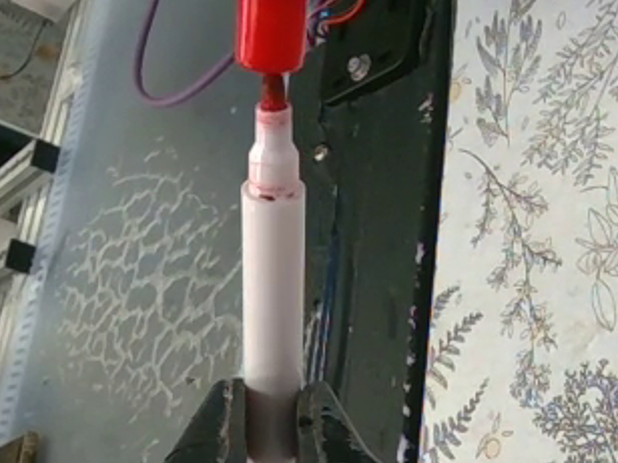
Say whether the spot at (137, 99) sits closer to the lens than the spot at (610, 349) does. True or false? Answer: false
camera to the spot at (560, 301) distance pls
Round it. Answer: The depth is 33cm.
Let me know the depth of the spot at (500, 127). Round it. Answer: Looks like 39cm.
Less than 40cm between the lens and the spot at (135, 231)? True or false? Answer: false
